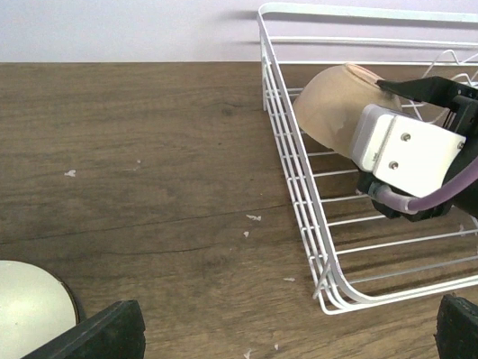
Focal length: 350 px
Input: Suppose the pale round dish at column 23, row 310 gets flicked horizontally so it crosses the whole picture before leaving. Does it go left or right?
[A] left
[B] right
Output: B
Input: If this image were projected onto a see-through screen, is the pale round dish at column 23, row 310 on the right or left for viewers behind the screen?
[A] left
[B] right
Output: B
